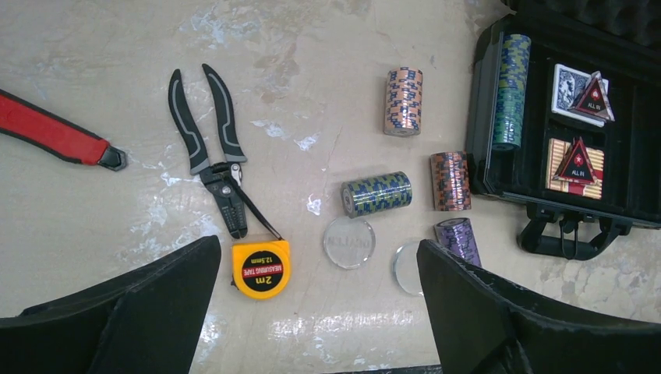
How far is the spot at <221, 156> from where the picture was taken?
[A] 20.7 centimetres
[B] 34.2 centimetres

[B]

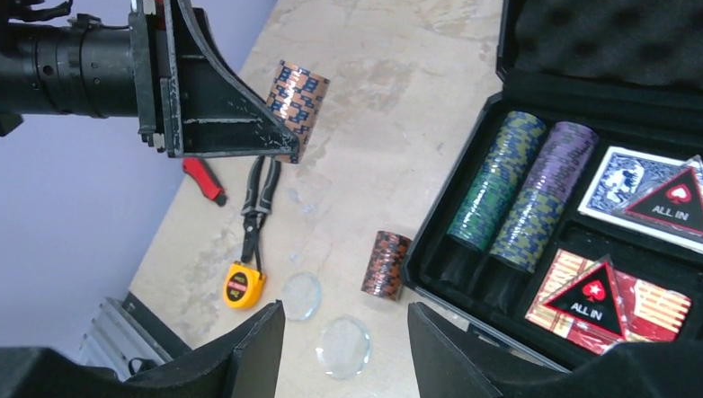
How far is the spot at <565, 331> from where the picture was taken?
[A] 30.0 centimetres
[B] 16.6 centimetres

[A]

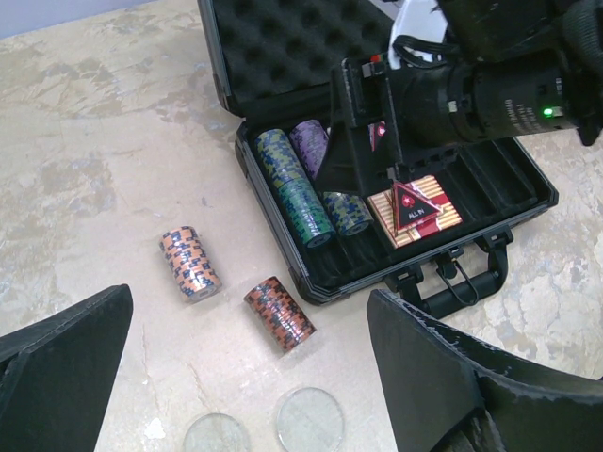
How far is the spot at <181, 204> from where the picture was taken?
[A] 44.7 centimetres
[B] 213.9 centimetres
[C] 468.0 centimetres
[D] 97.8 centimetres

[A]

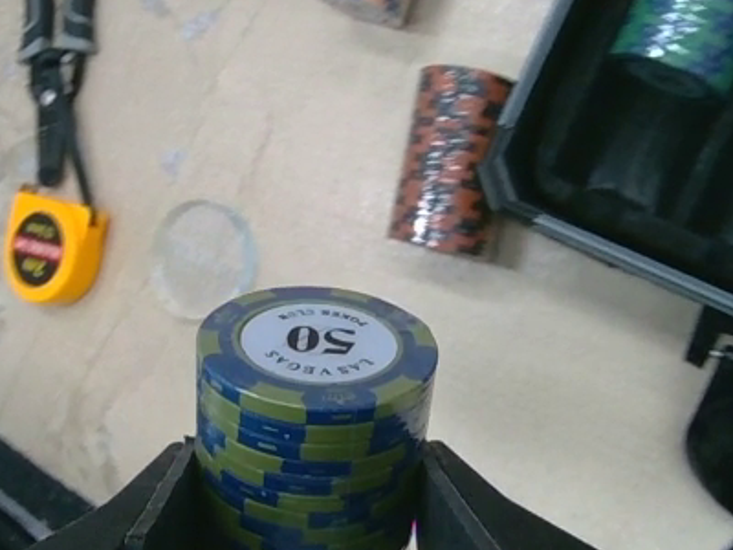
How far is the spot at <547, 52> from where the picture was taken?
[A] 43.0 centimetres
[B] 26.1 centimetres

[B]

